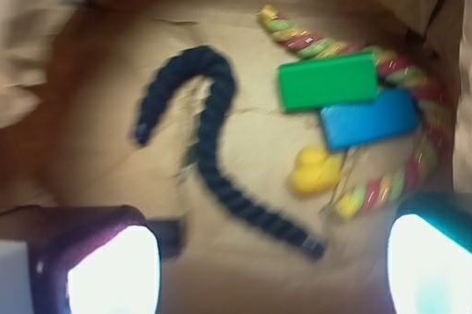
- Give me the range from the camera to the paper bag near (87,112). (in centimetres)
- About 22.4 centimetres
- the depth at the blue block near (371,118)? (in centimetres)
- About 21.0 centimetres
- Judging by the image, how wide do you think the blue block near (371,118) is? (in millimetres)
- About 28 millimetres
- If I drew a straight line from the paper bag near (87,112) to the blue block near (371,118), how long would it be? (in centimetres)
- About 20.6 centimetres
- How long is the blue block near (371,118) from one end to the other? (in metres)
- About 0.069 metres
